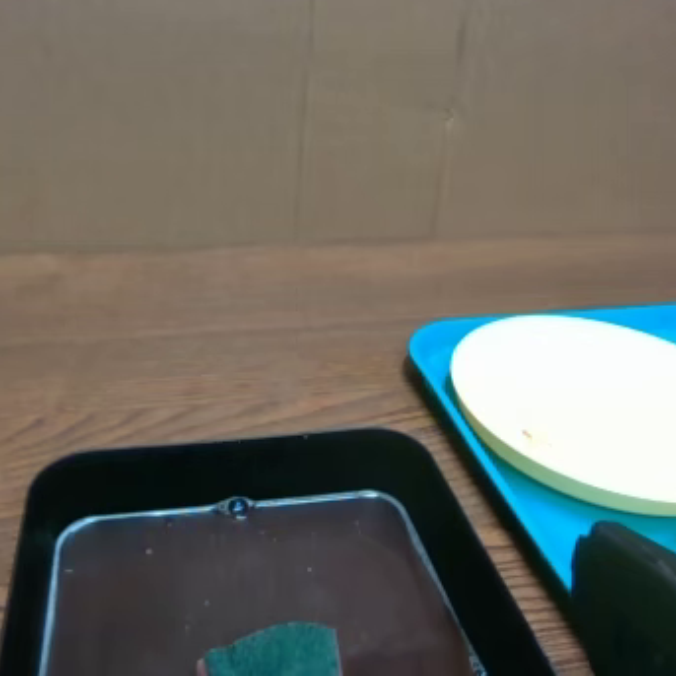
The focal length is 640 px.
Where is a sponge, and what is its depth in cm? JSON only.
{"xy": [270, 647], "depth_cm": 23.4}
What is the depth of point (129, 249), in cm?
61.6
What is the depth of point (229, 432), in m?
0.384
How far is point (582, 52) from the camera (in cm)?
60.7
